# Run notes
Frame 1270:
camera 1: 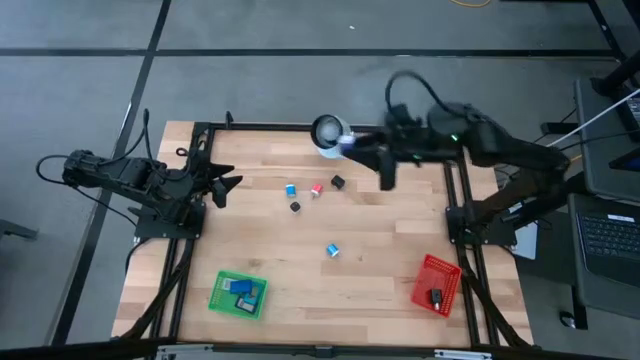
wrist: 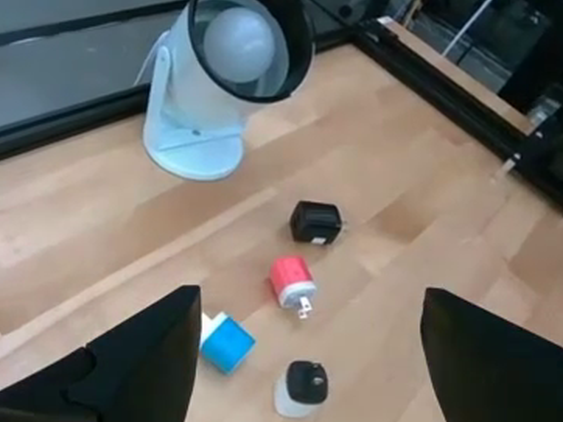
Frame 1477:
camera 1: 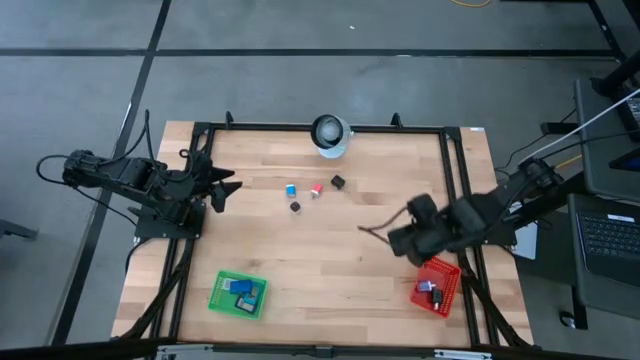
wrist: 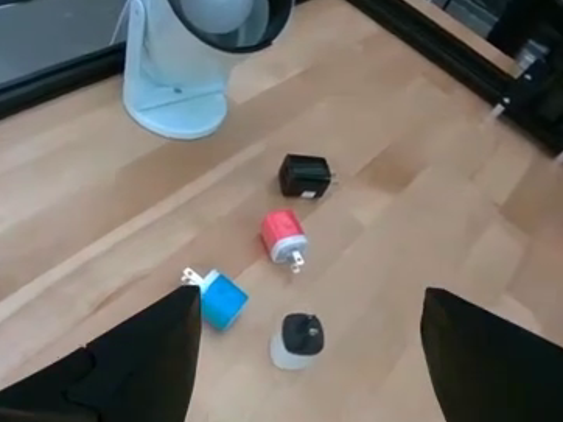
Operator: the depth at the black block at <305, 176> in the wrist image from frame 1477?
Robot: It's about 470 millimeters away.
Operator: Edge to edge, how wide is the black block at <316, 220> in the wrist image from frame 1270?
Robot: That'd be about 49 millimeters.
